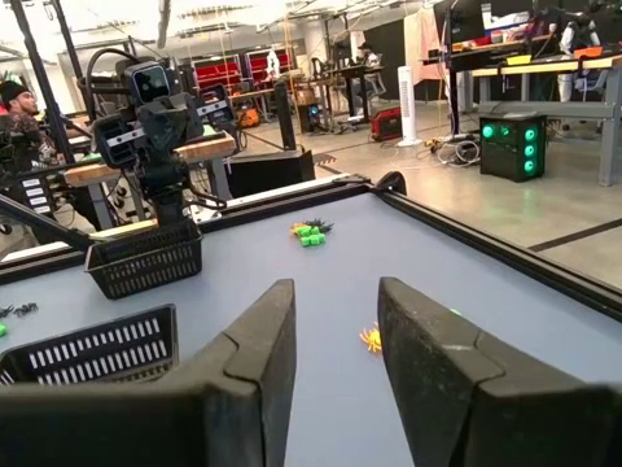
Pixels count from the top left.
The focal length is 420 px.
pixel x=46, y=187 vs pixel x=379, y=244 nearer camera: pixel x=379, y=244
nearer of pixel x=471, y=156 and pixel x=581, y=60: pixel x=581, y=60
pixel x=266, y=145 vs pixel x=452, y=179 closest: pixel x=452, y=179
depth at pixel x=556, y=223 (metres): 2.55
